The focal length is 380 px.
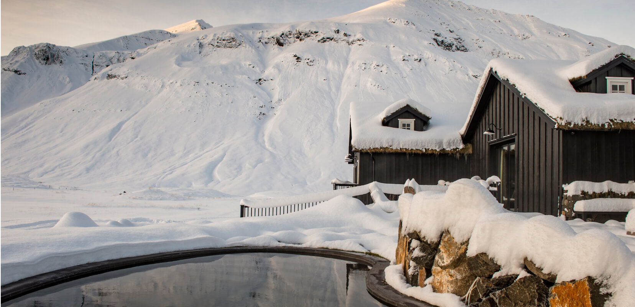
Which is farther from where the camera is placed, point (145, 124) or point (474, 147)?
point (145, 124)

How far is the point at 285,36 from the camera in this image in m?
74.9

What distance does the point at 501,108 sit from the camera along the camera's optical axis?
12.3 metres

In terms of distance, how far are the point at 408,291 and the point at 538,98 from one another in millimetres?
7218

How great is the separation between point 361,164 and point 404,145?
203cm

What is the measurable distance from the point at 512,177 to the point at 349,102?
3877 centimetres

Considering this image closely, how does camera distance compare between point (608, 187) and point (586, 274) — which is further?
point (608, 187)

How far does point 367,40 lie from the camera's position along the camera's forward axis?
7012 centimetres

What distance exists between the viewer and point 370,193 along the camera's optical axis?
14.5 m

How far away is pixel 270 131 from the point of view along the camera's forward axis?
48281mm

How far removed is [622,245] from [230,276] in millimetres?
5401

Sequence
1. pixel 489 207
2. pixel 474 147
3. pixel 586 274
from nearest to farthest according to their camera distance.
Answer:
pixel 586 274 → pixel 489 207 → pixel 474 147

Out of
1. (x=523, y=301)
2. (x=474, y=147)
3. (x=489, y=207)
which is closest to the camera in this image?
(x=523, y=301)

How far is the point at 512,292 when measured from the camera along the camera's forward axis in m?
3.56

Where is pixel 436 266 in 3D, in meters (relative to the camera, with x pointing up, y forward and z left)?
(-1.36, 4.64, -1.44)

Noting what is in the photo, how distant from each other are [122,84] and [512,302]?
223 feet

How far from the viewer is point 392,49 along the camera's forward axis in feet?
216

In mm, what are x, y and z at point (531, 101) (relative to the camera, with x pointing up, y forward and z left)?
(1357, 10031, -5581)

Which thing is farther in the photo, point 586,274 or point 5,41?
point 5,41

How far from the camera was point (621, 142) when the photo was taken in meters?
9.36

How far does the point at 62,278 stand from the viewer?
19.2ft

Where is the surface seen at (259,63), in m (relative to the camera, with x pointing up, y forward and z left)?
(15.42, 66.19, 10.01)

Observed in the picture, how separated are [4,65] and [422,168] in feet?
313
